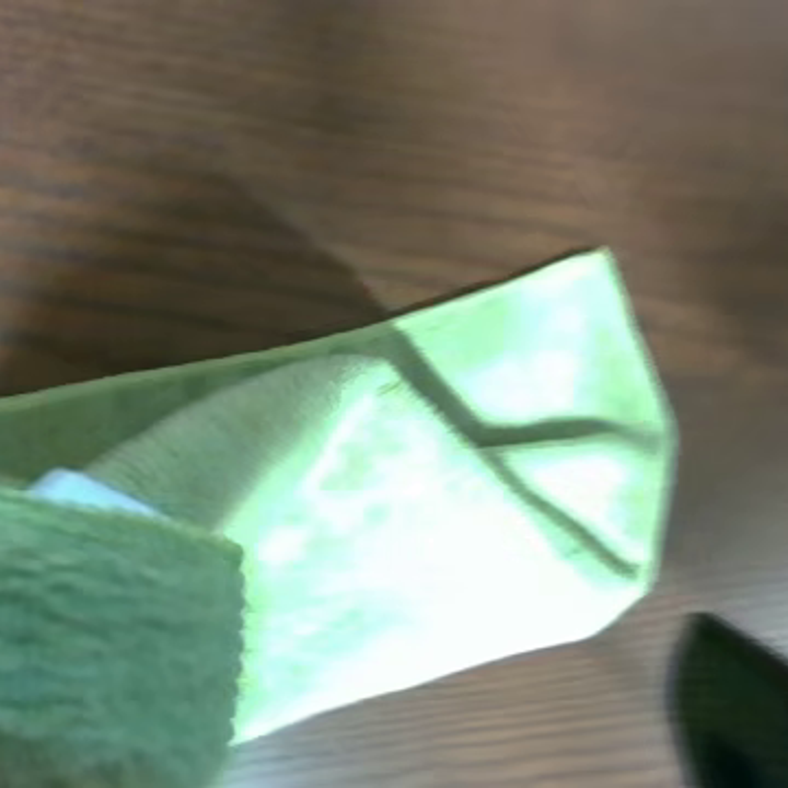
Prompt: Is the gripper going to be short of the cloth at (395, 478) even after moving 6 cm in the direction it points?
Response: Yes.

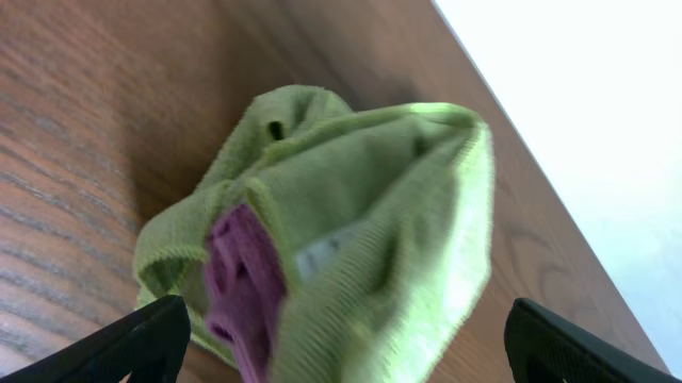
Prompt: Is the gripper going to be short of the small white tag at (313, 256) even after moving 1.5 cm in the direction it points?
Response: Yes.

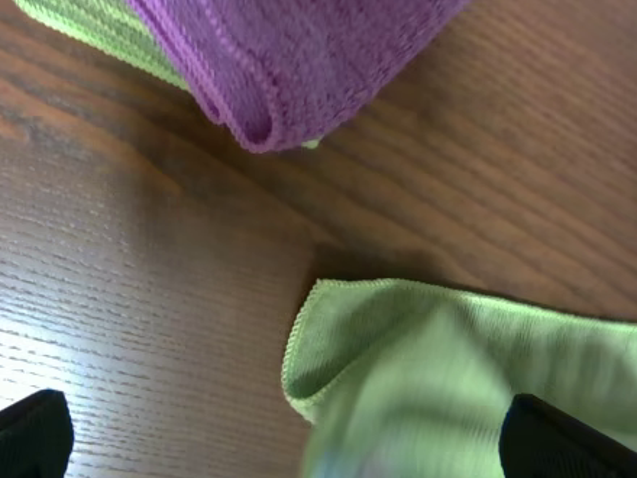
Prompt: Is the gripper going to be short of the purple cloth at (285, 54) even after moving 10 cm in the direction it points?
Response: No.

